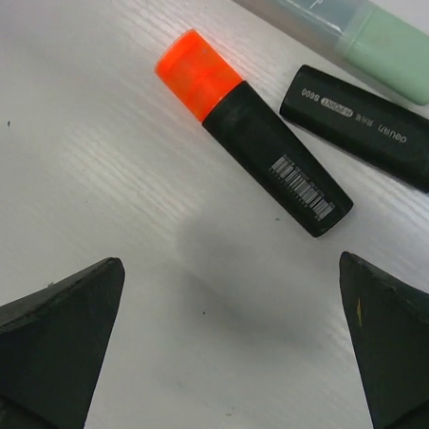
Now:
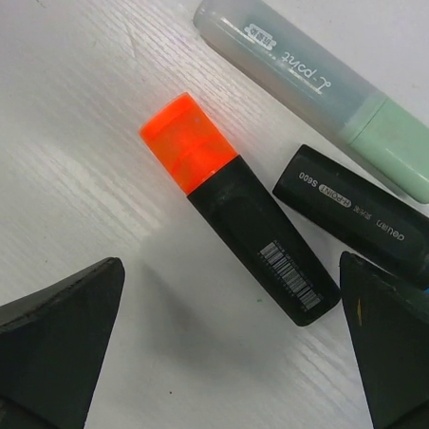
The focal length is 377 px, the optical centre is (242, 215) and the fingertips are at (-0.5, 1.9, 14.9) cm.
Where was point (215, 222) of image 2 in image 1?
[227, 144]
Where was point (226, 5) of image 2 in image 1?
out of view
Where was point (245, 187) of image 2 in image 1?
[252, 107]
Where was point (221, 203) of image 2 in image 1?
[232, 124]
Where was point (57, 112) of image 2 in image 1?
[84, 66]
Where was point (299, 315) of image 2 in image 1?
[314, 225]
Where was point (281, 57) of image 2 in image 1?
out of view
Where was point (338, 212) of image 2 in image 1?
[341, 122]
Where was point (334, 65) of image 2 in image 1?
out of view
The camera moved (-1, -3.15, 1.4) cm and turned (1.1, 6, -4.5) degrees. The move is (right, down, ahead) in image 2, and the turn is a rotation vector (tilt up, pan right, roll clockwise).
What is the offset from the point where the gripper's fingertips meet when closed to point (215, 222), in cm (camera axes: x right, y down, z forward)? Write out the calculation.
In image 1: (227, 144)
Lens distortion: small
Corrected for the turn = (227, 144) rotated by (-1.1, -6, 4.5) degrees = (193, 148)
Shift in y = 148 - 222 = -74 px
Pixels from centre = 148 - 215 = -67 px
Depth = (focal length * move down - pixels from centre * move ahead) / shift = (377 * (-3.15) - (-67) * 1.4) / (-74) = (-1187.55 - (-93.8)) / (-74) = -1093.75 / (-74) = 14.8 cm
Right of the camera = (x - centre x) * depth / focal length = (215 - 242) * 14.8 / 377 = -1.1 cm
Down from the camera = (y - centre y) * depth / focal length = (222 - 215) * 14.8 / 377 = 0.3 cm
Offset = (right, down, depth) - fingertips = (-1.1, 0.3, 14.8) - (-0.5, 1.9, 14.9) = (-0.6, -1.6, -0.1) cm
If I closed now, would that point be between the fingertips? maybe
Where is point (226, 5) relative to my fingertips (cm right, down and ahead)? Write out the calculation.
In image 1: out of view, so can't triangulate
Depth by eye ≈ 13.9 cm
Right of the camera = (x - centre x) * depth / focal length = (226 - 242) * 13.9 / 377 = -0.6 cm
Down from the camera = (y - centre y) * depth / focal length = (5 - 215) * 13.9 / 377 = -7.7 cm
Offset = (right, down, depth) - fingertips = (-0.6, -7.7, 13.9) - (-0.5, 1.9, 14.9) = (-0.1, -9.6, -1.0) cm
If I closed now, would that point be between the fingertips? no
